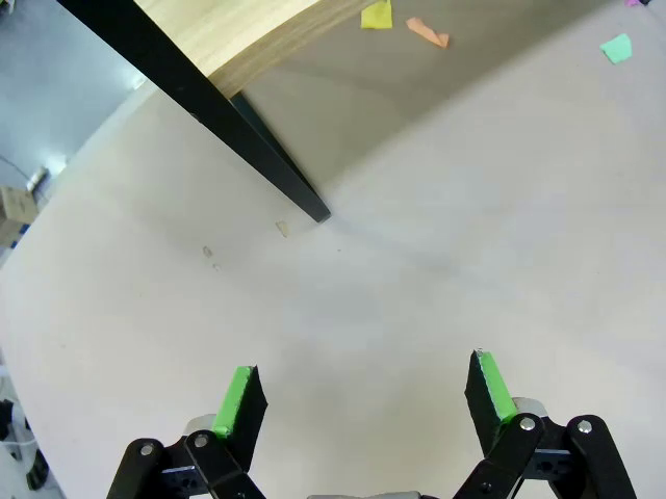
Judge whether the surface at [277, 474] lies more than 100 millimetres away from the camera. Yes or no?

Yes.

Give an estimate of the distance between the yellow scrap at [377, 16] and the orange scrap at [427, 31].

Somewhere around 45 millimetres.

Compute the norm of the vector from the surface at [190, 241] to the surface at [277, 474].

About 187 millimetres apart.

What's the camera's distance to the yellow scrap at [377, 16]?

That's 274 millimetres.

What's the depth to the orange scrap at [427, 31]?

Close to 264 millimetres.

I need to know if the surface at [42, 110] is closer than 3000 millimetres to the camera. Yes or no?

Yes.

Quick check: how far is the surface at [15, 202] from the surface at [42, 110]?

I get 497 millimetres.

